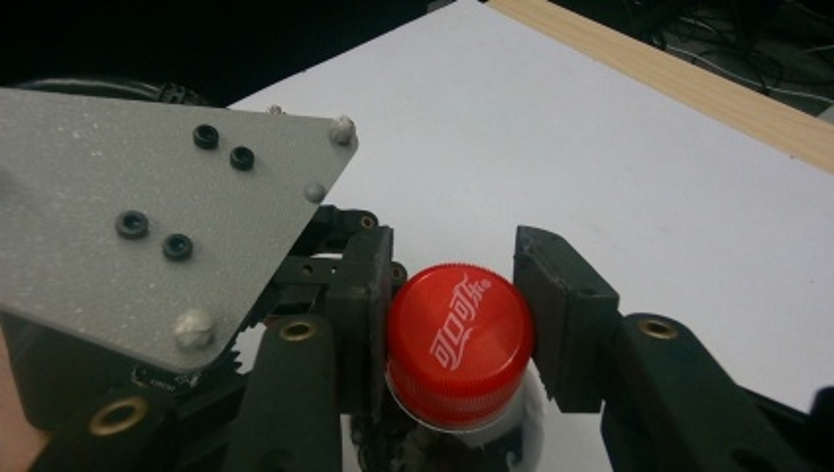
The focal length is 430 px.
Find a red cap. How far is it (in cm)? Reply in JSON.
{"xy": [457, 345], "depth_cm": 9.7}
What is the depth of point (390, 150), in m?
0.386
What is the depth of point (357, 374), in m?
0.088
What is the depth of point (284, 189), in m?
0.069
